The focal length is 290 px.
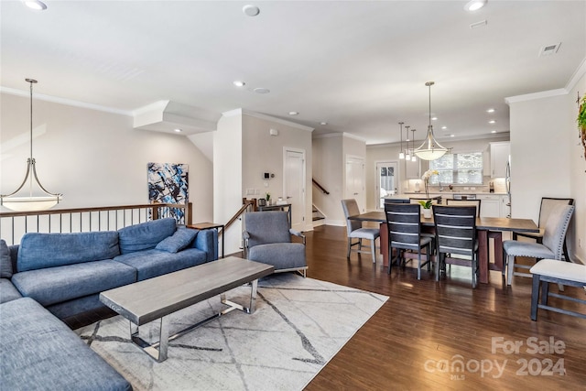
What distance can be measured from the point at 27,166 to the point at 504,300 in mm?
7170

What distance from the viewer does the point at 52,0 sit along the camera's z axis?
7.88 ft

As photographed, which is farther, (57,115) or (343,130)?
(343,130)

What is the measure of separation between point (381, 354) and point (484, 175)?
29.5 feet

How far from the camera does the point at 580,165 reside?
13.0 feet

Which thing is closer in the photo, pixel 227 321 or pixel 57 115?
pixel 227 321

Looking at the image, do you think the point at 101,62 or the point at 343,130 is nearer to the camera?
the point at 101,62

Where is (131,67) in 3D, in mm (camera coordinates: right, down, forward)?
(-2096, -1662, 3746)

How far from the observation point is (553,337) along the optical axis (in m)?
2.39

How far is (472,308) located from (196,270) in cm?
284

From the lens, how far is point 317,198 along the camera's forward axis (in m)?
9.19

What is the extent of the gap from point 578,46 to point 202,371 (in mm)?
4981

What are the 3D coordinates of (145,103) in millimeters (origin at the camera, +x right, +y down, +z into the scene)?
(-2813, -1742, 5496)

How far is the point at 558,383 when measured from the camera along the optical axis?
1867mm

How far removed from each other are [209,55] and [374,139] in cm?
755

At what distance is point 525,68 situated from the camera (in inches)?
151

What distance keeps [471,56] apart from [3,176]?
23.1 feet

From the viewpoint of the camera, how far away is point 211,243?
3.91 m

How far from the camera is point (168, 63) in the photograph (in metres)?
3.64

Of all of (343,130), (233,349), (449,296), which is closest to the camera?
(233,349)

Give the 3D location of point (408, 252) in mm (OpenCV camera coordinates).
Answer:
(1883, 923, 4695)

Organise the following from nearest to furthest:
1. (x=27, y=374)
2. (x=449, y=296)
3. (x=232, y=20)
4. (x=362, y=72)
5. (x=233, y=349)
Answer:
(x=27, y=374) < (x=233, y=349) < (x=232, y=20) < (x=449, y=296) < (x=362, y=72)

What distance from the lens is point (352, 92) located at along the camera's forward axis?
16.0 feet
